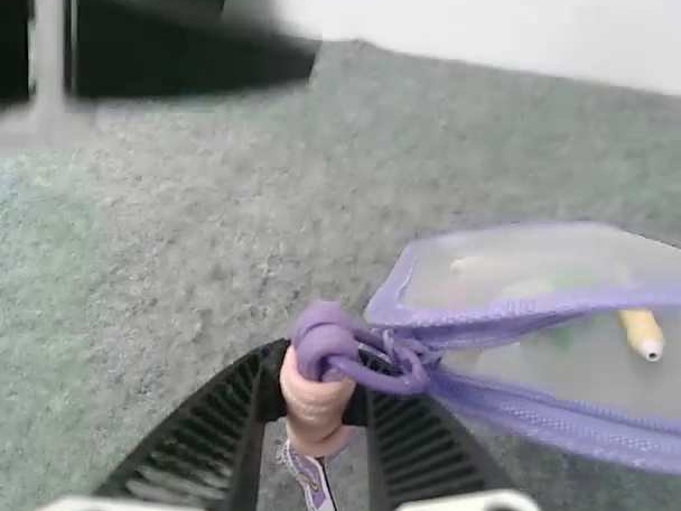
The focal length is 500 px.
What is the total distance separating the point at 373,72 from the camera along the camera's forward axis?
49.6 centimetres

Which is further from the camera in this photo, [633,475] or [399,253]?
[399,253]

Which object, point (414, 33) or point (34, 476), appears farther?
point (414, 33)

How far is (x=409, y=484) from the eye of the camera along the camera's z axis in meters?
0.082

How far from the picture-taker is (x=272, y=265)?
0.340 meters

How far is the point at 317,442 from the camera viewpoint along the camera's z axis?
0.121 m

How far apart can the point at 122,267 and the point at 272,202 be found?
11.5 cm

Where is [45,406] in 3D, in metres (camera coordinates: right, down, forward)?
(-0.166, 0.085, 0.289)

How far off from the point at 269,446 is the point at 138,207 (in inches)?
9.05

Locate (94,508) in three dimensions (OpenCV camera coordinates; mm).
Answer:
(-34, 35, 71)

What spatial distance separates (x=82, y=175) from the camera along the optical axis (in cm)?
43.7

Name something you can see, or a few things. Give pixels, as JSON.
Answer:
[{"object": "knotted purple cord", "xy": [338, 351]}, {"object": "pouch", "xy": [542, 313]}, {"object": "purple zip", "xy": [542, 418]}]

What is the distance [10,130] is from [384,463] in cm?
10.2

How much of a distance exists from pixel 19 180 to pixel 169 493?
0.456m

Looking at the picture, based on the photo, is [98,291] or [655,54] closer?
[98,291]

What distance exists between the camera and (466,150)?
0.396m

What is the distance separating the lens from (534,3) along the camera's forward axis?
428 mm

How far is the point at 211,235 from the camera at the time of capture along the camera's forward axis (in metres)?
0.367
